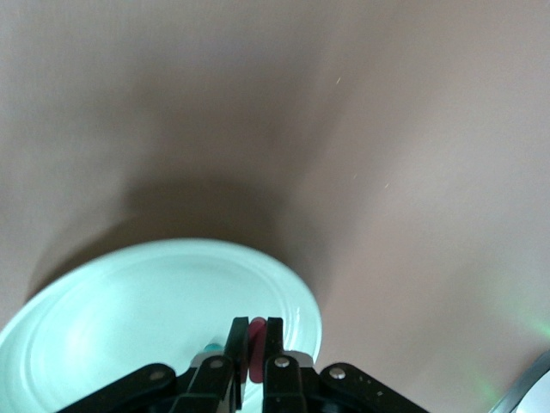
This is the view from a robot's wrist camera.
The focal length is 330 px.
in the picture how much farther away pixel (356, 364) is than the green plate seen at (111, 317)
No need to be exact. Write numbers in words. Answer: one hundred fourteen millimetres
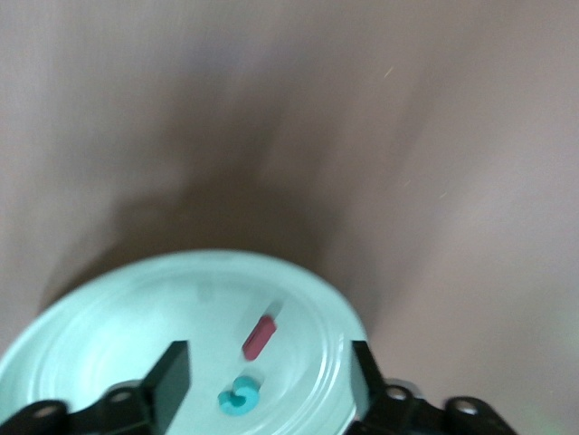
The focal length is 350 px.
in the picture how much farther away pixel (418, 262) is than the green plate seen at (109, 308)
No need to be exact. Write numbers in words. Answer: fifty-seven millimetres
